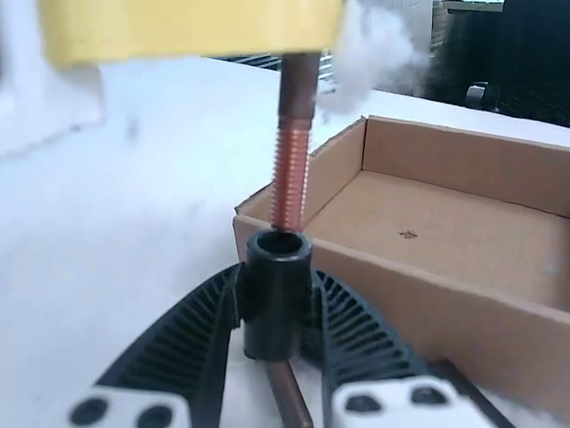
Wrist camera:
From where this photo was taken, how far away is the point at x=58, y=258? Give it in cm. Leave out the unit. 22.3
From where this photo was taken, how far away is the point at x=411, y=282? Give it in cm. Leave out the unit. 14.6
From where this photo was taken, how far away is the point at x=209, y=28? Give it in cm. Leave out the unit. 6.2
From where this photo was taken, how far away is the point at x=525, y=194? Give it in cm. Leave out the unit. 25.1
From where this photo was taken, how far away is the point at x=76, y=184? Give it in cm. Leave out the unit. 28.8
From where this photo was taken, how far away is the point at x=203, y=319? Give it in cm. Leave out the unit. 9.9
